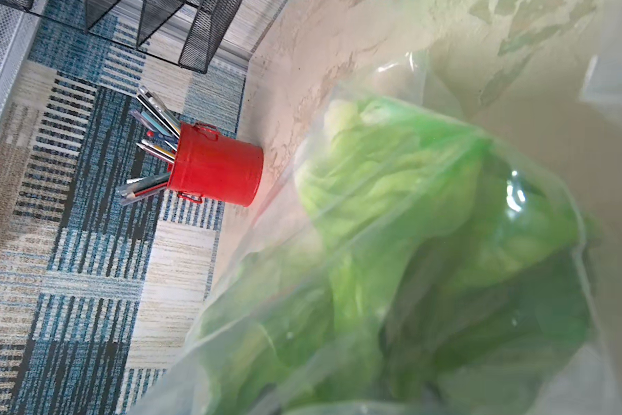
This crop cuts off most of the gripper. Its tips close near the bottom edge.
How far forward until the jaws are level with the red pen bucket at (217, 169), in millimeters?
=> approximately 390 mm
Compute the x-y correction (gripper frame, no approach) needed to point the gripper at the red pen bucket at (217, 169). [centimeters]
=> 18.9 cm to the left; 7.9 cm down
